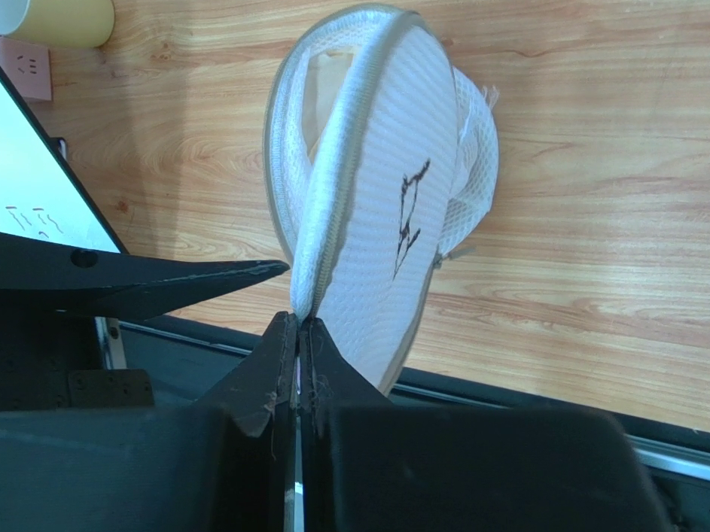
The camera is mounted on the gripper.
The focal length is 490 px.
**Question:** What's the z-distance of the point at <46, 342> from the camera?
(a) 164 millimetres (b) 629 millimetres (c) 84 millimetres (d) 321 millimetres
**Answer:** (a) 164 millimetres

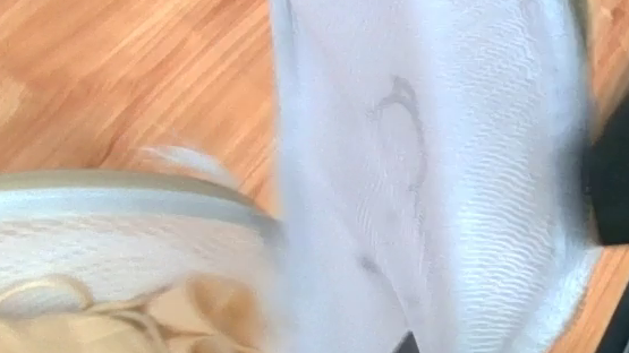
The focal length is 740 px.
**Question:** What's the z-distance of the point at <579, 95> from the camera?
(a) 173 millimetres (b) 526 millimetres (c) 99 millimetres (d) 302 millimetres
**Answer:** (c) 99 millimetres

